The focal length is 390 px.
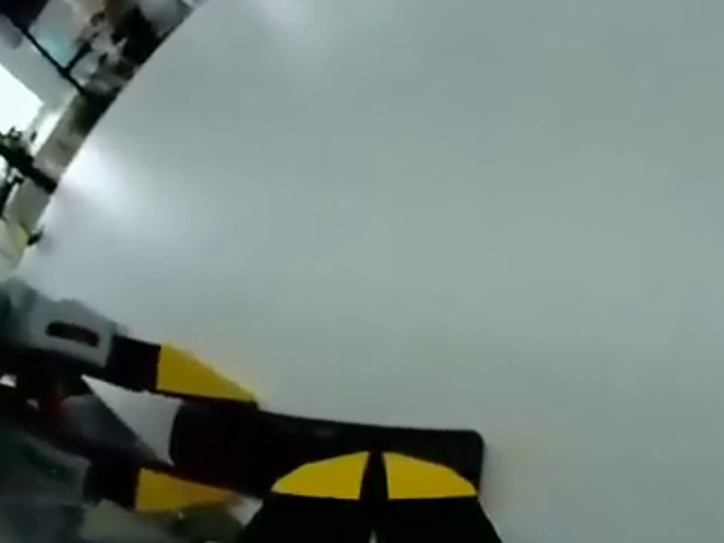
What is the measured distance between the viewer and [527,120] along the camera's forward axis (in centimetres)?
17.9

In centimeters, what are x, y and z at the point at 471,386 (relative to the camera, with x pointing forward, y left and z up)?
(13.8, -4.1, -4.3)

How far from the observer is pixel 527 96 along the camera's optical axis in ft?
0.61

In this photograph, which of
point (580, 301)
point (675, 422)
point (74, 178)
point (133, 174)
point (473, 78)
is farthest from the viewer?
point (74, 178)

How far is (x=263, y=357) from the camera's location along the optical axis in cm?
18.6

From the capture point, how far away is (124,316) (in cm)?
26.5

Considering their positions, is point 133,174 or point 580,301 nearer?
point 580,301

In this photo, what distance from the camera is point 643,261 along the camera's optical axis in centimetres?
12.5

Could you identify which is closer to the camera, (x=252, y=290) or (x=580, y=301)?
(x=580, y=301)

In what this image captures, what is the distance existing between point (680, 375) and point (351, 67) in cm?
28.7

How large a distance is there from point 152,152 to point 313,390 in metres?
0.36

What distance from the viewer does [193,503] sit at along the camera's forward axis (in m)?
0.12

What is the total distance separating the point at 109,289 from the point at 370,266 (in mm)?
257

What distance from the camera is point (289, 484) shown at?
0.269 ft

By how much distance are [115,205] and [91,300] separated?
12.2 cm

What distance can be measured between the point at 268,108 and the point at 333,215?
6.02 inches

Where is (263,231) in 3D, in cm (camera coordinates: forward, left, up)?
(22.8, 5.9, 2.4)

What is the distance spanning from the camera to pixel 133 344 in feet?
0.46

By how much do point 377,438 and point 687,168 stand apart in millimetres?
177

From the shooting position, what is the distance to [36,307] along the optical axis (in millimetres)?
123

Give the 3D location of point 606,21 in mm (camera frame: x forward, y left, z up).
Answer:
(185, -164, 169)

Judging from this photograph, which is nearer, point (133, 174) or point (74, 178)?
point (133, 174)

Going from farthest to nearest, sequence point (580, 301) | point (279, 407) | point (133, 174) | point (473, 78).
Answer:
point (133, 174), point (473, 78), point (279, 407), point (580, 301)
